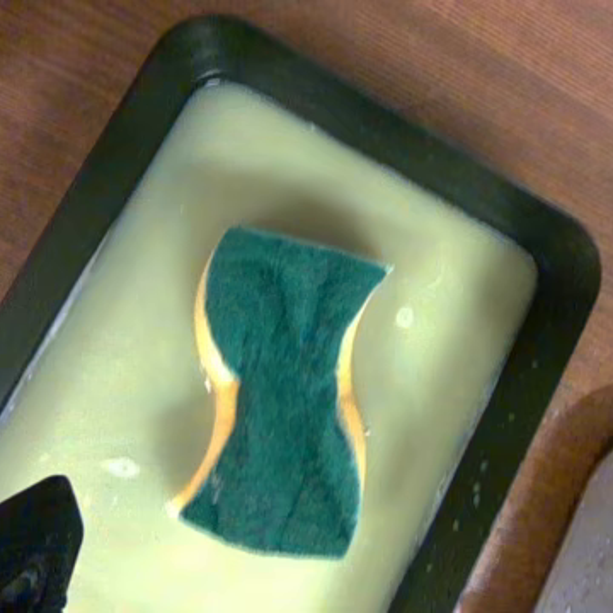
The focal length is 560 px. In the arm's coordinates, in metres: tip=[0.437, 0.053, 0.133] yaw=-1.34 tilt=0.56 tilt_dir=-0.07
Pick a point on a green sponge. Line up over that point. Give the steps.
Green sponge: at (273, 492)
Spot straight below the gripper: (299, 420)
Error right in the picture ≈ -0.009 m
Error up in the picture ≈ -0.027 m
Picture right, in the arm's axes = (cos(yaw), sin(yaw)) = (cos(-1.34), sin(-1.34)) = (0.229, -0.973)
Picture up, in the arm's axes = (-sin(yaw), cos(yaw)) = (0.973, 0.229)
Move = error right × picture right + error up × picture up = -0.009 × (0.229, -0.973) + (-0.027) × (0.973, 0.229) = (-0.028, 0.003) m
New position = tip + move = (0.437, 0.053) + (-0.028, 0.003) = (0.409, 0.056) m
Length of the move = √((-0.028)² + 0.003²) = 0.028 m
Lined up before moving (within 0.02 m)? 0.028 ≥ 0.02, so no
